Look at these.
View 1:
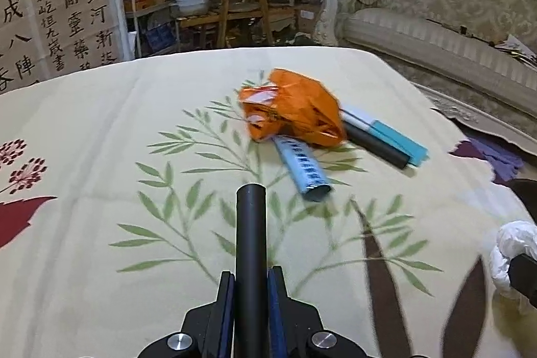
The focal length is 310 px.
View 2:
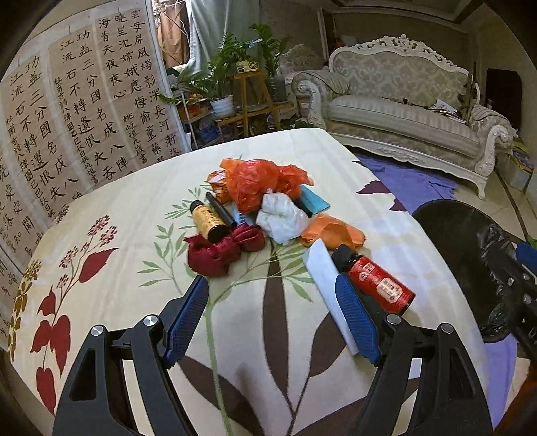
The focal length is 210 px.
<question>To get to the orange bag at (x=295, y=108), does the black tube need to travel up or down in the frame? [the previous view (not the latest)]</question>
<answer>up</answer>
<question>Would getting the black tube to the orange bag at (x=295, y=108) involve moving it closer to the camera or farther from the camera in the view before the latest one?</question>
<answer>farther</answer>
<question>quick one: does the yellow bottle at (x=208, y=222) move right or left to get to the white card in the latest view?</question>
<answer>right</answer>
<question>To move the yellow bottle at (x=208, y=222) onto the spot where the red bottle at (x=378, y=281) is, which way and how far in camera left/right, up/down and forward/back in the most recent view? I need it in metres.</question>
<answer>0.135 m to the right / 0.042 m down / 0.071 m back</answer>
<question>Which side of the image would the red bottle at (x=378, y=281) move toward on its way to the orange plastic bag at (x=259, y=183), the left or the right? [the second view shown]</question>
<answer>left</answer>
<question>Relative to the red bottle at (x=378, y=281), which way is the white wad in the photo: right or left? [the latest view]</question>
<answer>left</answer>
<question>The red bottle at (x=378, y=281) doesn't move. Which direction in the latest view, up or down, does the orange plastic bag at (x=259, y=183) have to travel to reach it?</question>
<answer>down</answer>
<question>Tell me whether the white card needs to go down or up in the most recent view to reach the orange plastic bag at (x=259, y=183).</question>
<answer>up</answer>
